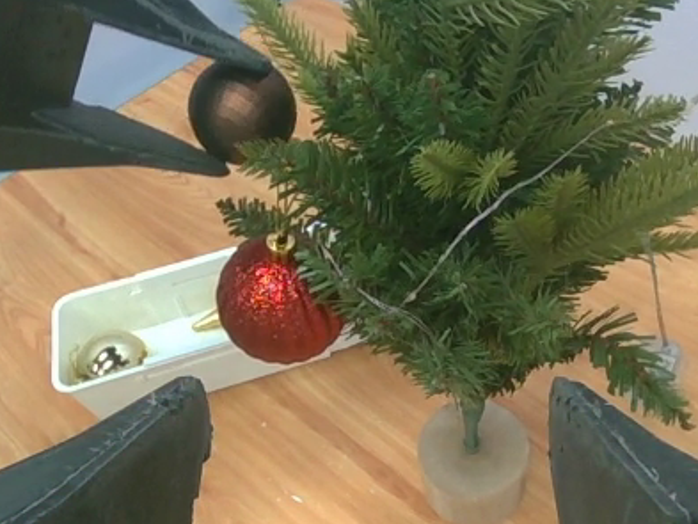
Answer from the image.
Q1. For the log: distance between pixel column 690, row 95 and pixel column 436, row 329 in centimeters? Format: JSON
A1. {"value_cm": 52.0}

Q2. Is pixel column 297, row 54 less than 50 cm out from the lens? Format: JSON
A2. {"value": true}

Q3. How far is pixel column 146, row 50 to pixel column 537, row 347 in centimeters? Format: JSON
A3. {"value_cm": 80.8}

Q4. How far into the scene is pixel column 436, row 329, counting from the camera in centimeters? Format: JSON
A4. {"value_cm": 28.5}

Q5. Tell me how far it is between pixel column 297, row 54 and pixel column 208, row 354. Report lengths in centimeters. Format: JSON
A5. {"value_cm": 32.8}

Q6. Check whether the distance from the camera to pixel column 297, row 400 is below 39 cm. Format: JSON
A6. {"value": false}

